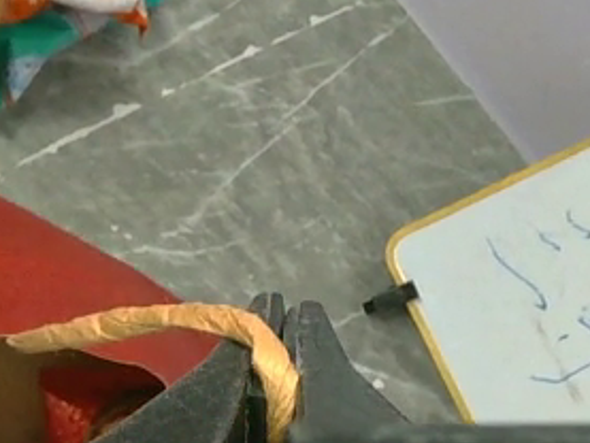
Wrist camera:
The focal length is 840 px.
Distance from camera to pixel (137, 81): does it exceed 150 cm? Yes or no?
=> no
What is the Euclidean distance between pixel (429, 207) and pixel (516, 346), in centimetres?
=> About 14.1 cm.
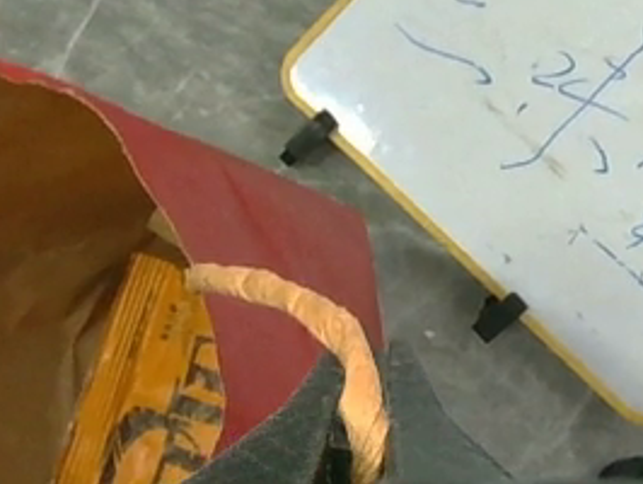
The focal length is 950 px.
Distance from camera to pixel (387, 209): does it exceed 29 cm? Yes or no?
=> yes
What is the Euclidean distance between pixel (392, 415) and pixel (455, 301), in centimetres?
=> About 45.2 cm.
